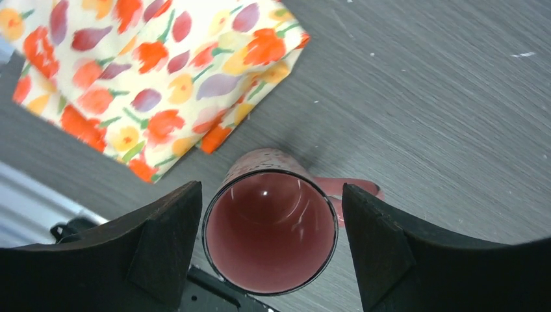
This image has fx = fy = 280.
- Which vertical edge of the frame is not the closest one to the orange floral cloth at (150, 73), left or right?
= right
- Would pulling the orange floral cloth at (150, 73) to the left bring it closer to the centre of the photo?
= no
